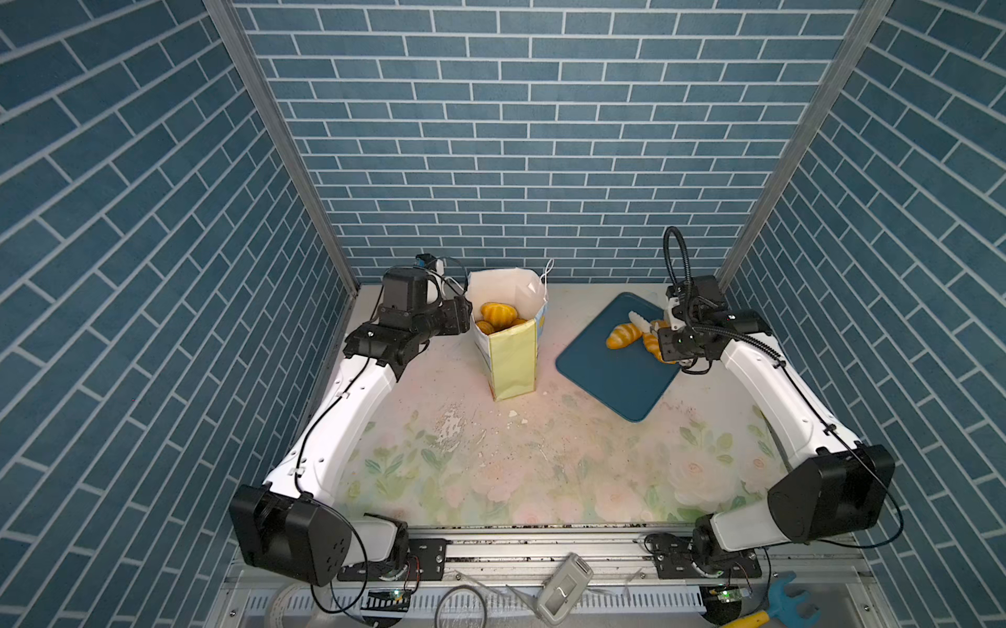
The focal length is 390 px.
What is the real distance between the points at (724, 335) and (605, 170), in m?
0.593
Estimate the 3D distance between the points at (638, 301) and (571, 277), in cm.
22.9
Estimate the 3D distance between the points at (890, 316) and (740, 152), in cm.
49.8
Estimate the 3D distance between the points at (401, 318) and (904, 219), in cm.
86.9
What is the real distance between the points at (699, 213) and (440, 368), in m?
0.838
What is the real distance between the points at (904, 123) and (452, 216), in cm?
96.9
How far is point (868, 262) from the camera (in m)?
0.741
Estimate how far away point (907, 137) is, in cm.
67.6
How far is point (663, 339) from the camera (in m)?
0.754
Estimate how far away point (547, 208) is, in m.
1.073
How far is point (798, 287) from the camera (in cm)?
93.3
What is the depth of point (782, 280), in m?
0.992
